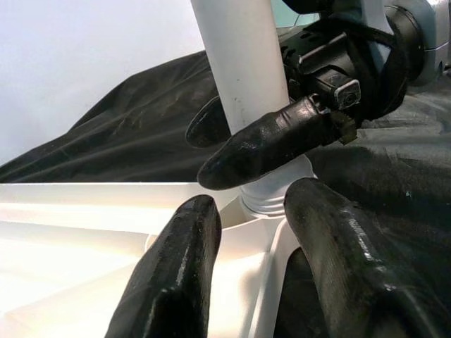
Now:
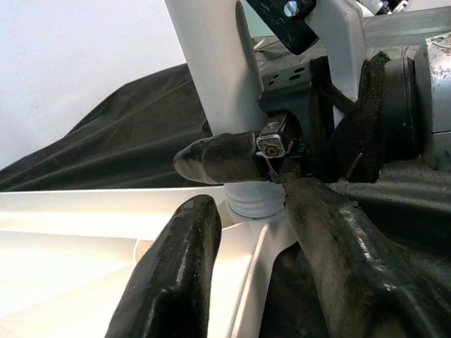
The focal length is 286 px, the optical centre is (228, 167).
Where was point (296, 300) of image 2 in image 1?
[311, 298]
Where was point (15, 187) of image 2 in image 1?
[23, 178]
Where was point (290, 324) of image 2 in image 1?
[305, 322]
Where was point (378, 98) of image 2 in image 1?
moved
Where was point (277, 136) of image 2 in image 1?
moved
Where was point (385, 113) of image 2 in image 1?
moved
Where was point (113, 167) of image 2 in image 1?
[121, 159]
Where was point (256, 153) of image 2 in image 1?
moved
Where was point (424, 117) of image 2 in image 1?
moved
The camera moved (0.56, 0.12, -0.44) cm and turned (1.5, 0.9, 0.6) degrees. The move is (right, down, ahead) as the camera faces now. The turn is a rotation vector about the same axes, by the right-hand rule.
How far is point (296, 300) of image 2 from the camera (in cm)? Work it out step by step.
In image 1: (311, 298)
Lens distortion: small
Corrected for the turn = (311, 298) rotated by (-1.5, -0.9, -0.6) degrees = (309, 306)
Shift in x = 309 - 296 = 13 px
Pixels from centre = 309 - 228 = 81 px
Depth = (focal length × move right - pixels from centre × move ahead) / shift = (286 × 0.56 - 81 × (-0.44)) / 13 = (160.16 - (-35.64)) / 13 = 195.8 / 13 = 15.1 cm
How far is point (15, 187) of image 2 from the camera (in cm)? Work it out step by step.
In image 1: (23, 178)
Lens distortion: small
Corrected for the turn = (23, 178) rotated by (-1.5, -0.9, -0.6) degrees = (16, 188)
Shift in x = 16 - 15 = 1 px, too small to triangulate
Estimated depth ≈ 38.4 cm
